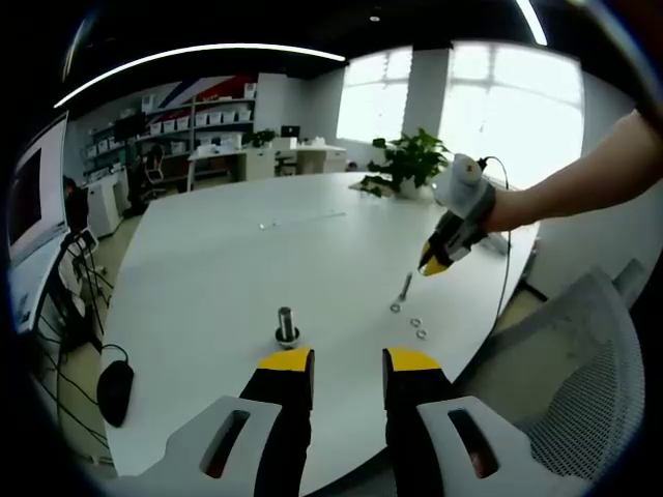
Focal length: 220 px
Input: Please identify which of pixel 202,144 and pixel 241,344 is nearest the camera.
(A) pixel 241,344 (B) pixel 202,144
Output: A
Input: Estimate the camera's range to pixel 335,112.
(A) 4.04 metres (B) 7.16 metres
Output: A
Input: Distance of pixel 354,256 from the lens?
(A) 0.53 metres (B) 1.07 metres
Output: A
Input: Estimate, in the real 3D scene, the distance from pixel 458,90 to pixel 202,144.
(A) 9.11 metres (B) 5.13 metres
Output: B
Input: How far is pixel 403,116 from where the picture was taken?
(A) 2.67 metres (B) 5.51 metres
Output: A
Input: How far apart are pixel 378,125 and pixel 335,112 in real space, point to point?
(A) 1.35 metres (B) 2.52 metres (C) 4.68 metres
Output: A
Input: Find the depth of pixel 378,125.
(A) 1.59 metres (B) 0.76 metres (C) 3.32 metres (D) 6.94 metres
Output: C
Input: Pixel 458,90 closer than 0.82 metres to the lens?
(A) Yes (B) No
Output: B
